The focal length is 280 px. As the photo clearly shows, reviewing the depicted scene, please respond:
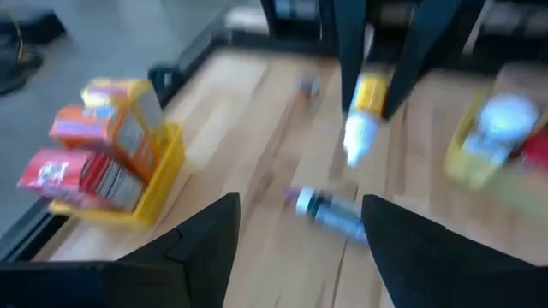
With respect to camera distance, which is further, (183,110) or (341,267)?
(183,110)

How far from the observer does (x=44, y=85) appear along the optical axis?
2.139 m

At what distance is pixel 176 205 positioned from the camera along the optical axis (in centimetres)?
37.2

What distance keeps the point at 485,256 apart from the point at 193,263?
0.213 feet

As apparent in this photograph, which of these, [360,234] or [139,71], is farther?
[139,71]

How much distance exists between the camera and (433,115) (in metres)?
0.441

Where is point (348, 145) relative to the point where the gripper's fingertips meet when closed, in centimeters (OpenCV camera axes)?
(2.8, -2.5, 3.7)

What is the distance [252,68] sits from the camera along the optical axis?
56.3 cm

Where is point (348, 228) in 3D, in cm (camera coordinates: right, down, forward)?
(8.0, 7.9, 30.7)

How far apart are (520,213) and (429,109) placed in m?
0.193

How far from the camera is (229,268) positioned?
9.3cm

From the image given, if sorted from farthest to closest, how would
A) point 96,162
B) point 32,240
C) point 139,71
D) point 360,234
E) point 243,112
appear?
point 139,71 > point 243,112 > point 32,240 > point 360,234 > point 96,162

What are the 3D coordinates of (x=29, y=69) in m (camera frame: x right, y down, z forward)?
(-2.065, -0.726, 2.293)

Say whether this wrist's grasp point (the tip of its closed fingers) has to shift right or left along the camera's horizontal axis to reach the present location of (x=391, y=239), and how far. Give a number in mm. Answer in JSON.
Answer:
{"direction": "right", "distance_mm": 25}

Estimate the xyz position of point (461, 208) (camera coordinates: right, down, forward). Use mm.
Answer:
(227, 63, 336)

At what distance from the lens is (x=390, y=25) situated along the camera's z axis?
0.186 meters

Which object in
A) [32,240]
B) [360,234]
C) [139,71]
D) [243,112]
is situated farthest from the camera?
[139,71]

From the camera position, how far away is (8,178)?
1.555 meters

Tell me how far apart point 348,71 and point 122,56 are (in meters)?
2.673

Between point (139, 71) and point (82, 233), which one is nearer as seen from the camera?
point (82, 233)

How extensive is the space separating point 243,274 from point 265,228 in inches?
2.28

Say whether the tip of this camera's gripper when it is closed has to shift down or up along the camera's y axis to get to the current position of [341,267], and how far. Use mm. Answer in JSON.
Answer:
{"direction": "down", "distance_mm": 103}

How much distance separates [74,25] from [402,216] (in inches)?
144.44

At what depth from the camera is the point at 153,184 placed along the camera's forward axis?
0.335 metres

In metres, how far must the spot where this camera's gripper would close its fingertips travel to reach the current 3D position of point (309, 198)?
0.223

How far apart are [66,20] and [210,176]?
11.690 feet

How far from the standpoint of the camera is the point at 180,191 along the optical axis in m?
0.387
